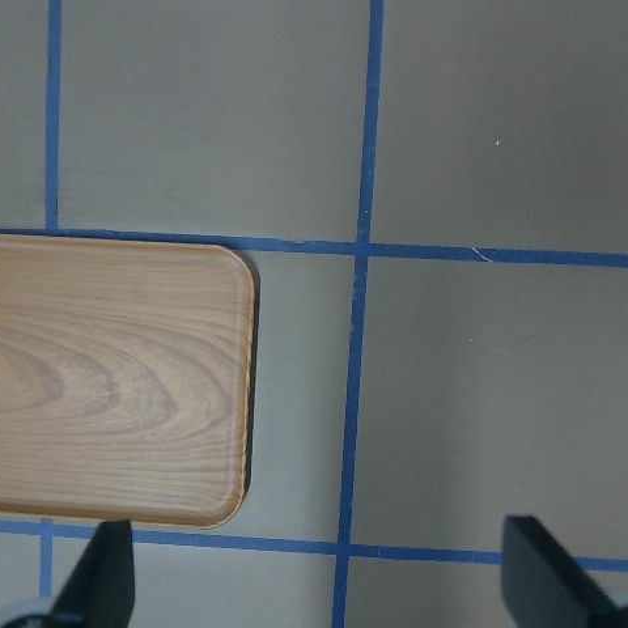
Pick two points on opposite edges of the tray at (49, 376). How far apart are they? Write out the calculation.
Real size ≈ 22.4 cm
Edge pixels: (46, 513), (61, 238)
Apparent size = √((61 − 46)² + (513 − 238)²) = 275 px
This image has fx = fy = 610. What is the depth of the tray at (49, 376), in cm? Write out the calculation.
Distance = focal length × real size / apparent size = 610 × 22.4 / 275 = 49.7 cm
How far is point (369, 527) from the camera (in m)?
0.490
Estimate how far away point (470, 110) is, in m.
0.460
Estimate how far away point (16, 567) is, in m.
0.504
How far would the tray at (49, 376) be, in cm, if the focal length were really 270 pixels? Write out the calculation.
Distance = focal length × real size / apparent size = 270 × 22.4 / 275 = 22.0 cm
